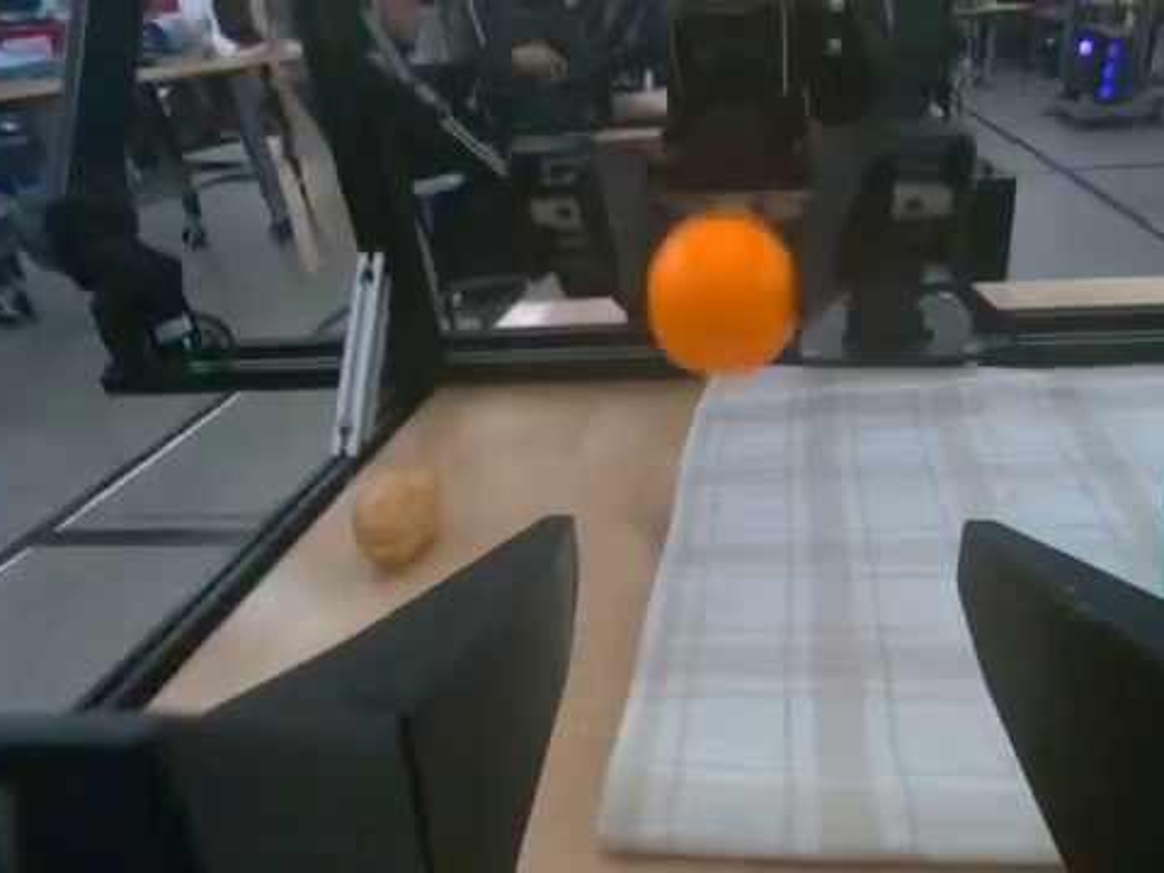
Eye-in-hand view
Edge to edge, how wide is the orange ribbed toy fruit in centimetres? No need to be exact. Tell me briefly.
Approximately 5 cm.
Say the depth of the orange ribbed toy fruit. Answer in centimetres. No need to be exact. Answer in a sentence.
It's 25 cm away.
